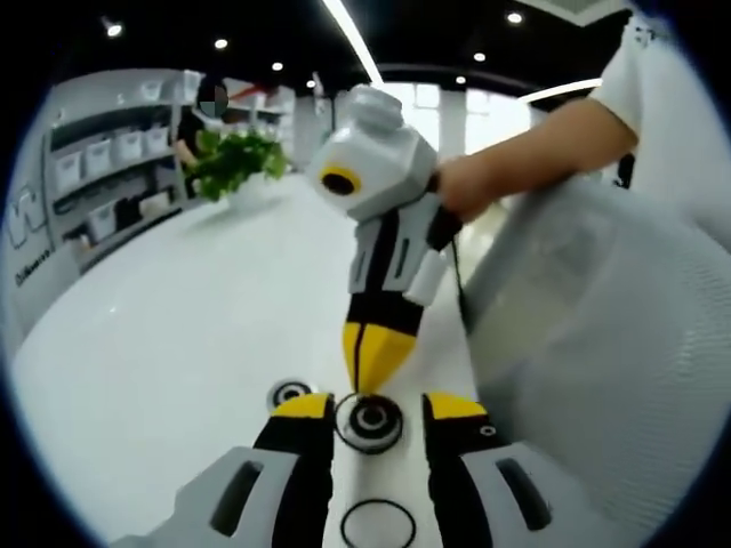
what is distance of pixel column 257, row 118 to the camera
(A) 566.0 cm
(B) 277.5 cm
B
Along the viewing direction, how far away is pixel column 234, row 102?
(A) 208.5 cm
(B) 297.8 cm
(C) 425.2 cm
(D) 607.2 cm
A
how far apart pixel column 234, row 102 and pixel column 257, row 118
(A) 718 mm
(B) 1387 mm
A
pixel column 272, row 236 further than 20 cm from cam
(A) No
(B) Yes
B
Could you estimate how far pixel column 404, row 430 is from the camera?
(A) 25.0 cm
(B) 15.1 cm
B
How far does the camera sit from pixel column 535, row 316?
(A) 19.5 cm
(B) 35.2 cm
A
